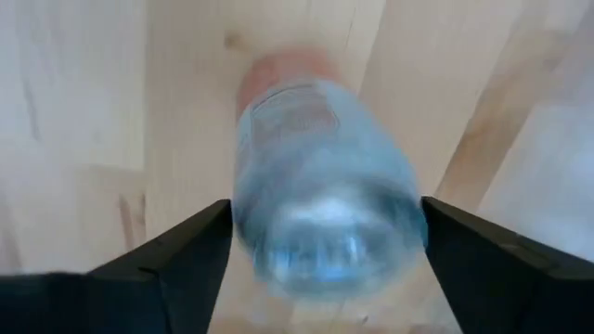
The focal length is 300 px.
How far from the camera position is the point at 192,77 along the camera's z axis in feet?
0.64

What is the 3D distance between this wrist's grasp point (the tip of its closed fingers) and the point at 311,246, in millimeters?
23

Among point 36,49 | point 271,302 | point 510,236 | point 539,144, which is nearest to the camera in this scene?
point 510,236

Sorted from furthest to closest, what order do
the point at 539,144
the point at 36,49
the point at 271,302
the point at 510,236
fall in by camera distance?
the point at 271,302
the point at 539,144
the point at 36,49
the point at 510,236

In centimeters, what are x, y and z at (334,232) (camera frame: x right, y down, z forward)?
(1.1, 1.9, 8.6)

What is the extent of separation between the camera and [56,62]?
181 mm

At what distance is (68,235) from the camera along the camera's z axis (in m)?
0.23

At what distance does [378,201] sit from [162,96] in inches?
6.58

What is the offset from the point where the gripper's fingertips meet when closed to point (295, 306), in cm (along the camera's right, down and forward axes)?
(-1.2, 12.0, 19.0)

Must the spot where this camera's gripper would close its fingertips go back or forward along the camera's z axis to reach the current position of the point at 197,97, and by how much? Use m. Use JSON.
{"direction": "forward", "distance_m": 0.091}

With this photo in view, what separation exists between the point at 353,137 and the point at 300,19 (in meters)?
0.12

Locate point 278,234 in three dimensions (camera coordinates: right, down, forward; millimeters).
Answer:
(-5, 19, 85)

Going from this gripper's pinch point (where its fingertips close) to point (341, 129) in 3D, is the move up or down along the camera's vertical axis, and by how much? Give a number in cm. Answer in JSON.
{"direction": "up", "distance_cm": 3.0}

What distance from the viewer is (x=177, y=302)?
0.07m

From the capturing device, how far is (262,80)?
0.20 m

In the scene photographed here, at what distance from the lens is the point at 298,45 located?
0.19m

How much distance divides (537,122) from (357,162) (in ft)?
0.77

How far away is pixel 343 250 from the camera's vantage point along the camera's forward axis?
89mm

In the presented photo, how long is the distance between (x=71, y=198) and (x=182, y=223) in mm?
191

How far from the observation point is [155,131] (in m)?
0.21

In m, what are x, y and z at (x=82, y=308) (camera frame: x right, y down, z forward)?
(-0.031, 0.020, 0.043)

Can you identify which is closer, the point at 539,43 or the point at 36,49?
the point at 36,49

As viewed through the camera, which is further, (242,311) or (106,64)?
(242,311)

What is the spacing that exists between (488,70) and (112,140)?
0.27 metres

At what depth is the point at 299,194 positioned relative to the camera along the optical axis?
8.4 cm

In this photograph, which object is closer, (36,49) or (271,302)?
(36,49)

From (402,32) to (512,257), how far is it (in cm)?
17.2
